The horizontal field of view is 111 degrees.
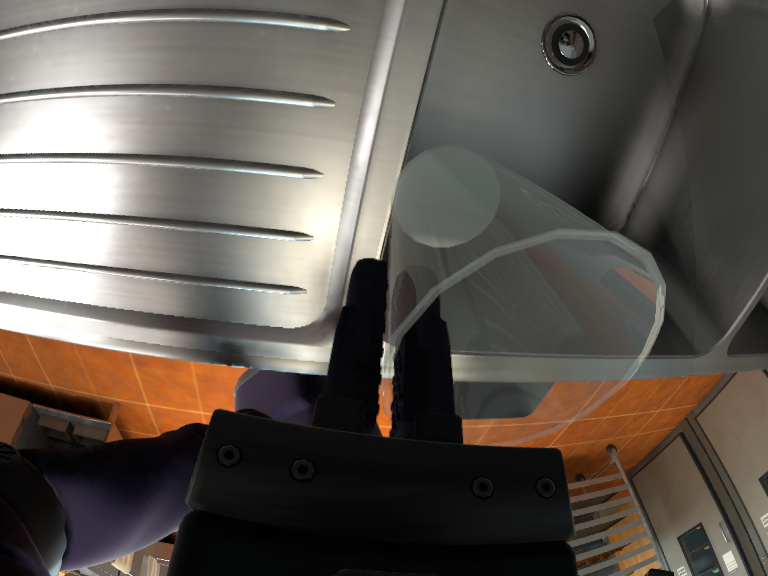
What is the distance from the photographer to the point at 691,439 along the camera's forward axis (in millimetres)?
2519

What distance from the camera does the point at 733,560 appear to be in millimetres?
1669

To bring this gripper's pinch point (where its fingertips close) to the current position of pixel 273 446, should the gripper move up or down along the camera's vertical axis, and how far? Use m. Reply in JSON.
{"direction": "down", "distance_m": 0.030}

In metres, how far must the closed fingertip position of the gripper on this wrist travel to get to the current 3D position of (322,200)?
0.132

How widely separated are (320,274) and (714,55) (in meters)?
0.659

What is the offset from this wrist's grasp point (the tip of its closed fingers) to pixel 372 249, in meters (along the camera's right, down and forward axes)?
(-0.011, -0.023, 0.132)

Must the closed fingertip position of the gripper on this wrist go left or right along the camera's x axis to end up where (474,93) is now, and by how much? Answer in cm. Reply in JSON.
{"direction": "right", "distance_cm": 11.4}

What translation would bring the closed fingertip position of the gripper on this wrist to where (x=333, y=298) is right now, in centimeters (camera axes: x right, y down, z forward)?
(-4.0, 1.0, 15.8)

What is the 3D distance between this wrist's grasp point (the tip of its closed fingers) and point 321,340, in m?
0.190

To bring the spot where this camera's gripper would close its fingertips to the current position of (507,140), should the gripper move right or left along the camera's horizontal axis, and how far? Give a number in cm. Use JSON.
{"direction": "right", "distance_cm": 16.8}

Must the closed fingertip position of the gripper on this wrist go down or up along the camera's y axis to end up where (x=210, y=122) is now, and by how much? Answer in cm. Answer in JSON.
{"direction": "up", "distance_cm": 9.4}

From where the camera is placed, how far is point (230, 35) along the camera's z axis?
0.573 feet

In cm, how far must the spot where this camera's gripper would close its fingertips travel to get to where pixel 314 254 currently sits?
14.7

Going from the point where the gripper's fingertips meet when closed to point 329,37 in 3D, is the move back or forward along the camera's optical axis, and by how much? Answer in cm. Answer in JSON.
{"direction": "forward", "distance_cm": 5.3}

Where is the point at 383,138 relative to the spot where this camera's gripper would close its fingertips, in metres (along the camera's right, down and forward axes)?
(-0.003, -0.084, 0.087)

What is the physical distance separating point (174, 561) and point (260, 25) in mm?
227

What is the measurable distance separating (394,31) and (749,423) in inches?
136.01

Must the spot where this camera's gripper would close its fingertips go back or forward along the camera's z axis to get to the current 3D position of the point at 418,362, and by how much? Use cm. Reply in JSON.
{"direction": "back", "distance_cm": 3.5}

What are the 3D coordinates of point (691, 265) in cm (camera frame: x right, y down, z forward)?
(45.9, -3.4, 46.9)

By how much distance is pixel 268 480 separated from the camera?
5.8 centimetres
